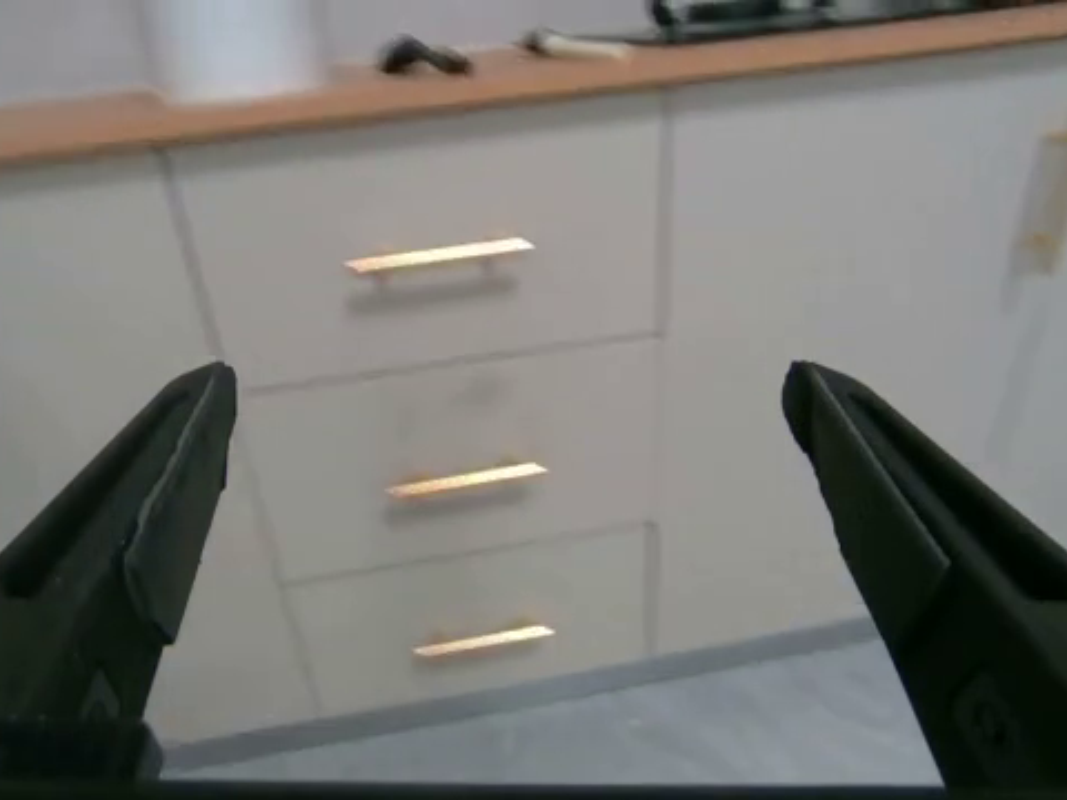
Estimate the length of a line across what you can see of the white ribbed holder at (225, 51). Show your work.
Physical size ≈ 12.1 cm
Edges: (152, 51), (318, 51)
Apparent size = 318 - 152 = 166 px
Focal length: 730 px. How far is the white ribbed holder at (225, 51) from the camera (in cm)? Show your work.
Depth = focal length × physical size / apparent size = 730 × 12.1 / 166 = 53.2 cm
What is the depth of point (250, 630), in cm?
72.9
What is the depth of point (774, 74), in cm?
54.5
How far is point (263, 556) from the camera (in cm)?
69.1
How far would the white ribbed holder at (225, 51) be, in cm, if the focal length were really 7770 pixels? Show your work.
Depth = focal length × physical size / apparent size = 7770 × 12.1 / 166 = 566.4 cm
